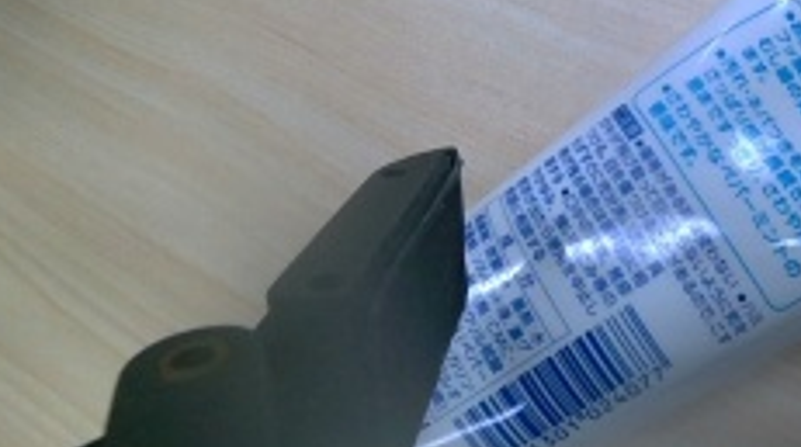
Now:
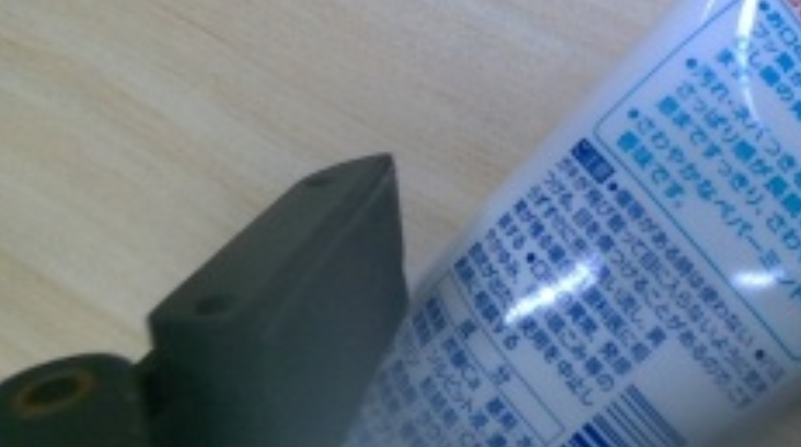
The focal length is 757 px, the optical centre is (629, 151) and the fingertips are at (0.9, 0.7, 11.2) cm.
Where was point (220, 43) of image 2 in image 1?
[312, 55]
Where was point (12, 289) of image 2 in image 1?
[146, 265]
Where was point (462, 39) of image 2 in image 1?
[507, 43]
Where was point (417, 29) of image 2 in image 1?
[471, 36]
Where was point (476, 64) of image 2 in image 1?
[518, 62]
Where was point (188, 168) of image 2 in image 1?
[286, 159]
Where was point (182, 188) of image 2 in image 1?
[280, 176]
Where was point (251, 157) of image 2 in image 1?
[337, 148]
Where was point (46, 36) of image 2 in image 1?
[176, 56]
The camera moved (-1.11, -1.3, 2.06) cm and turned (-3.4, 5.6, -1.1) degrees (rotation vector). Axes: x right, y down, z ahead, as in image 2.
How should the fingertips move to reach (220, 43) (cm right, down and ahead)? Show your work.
In image 1: (312, 55)
Lens distortion: small
Corrected for the turn = (312, 55) rotated by (3.4, -5.6, 1.1) degrees = (220, -4)
Parallax in y = -4 - 43 = -47 px
Pixels from centre = -4 - 151 = -155 px
Depth = (focal length * move down - pixels from centre * move ahead) / parallax = (757 * (-1.3) - (-155) * 2.06) / (-47) = (-984.1 - (-319.3)) / (-47) = -664.8 / (-47) = 14.1 cm
Right of the camera = (x - centre x) * depth / focal length = (220 - 629) * 14.1 / 757 = -7.6 cm
Down from the camera = (y - centre y) * depth / focal length = (43 - 151) * 14.1 / 757 = -2.0 cm
Offset = (right, down, depth) - fingertips = (-7.6, -2.0, 14.1) - (0.9, 0.7, 11.2) = (-8.5, -2.7, 2.9) cm
Between the fingers? no
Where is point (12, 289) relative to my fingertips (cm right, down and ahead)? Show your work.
In image 1: (146, 265)
Lens distortion: small
Corrected for the turn = (146, 265) rotated by (3.4, -5.6, 1.1) degrees = (37, 215)
Parallax in y = 215 - 289 = -74 px
Pixels from centre = 215 - 151 = 64 px
Depth = (focal length * move down - pixels from centre * move ahead) / parallax = (757 * (-1.3) - 64 * 2.06) / (-74) = (-984.1 - 131.84) / (-74) = -1115.94 / (-74) = 15.1 cm
Right of the camera ~ -12.5 cm
Down from the camera ~ 2.8 cm
Offset = (right, down, depth) - fingertips = (-12.5, 2.8, 15.1) - (0.9, 0.7, 11.2) = (-13.4, 2.1, 3.9) cm
Between the fingers? no
